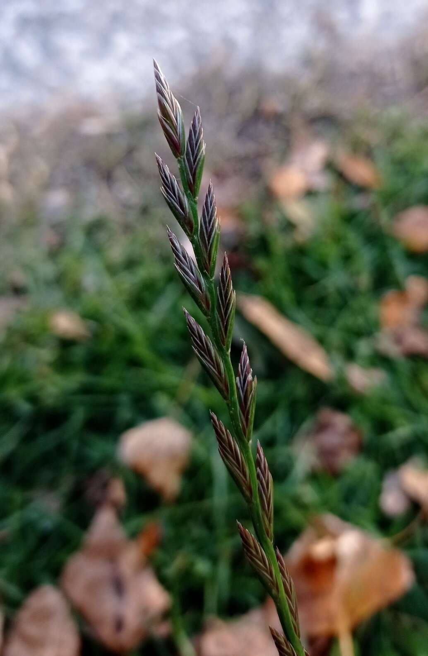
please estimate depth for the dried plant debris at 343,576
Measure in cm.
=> Around 42.3 cm.
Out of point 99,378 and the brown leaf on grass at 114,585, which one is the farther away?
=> Point 99,378.
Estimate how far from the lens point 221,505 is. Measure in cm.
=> Around 48.4 cm.
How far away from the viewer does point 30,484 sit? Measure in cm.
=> Around 51.2 cm.
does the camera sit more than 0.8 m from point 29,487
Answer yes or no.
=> No.
